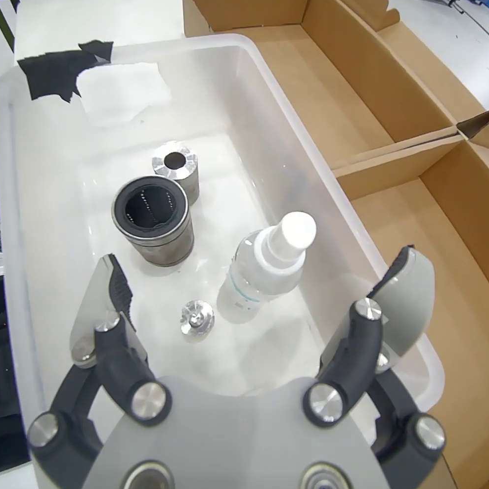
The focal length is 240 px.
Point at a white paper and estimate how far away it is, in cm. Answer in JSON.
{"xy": [122, 92], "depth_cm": 19.6}
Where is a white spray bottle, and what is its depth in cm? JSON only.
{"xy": [268, 268], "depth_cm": 10.9}
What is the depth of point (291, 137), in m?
0.172
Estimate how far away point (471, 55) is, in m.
1.775
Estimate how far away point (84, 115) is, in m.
0.199
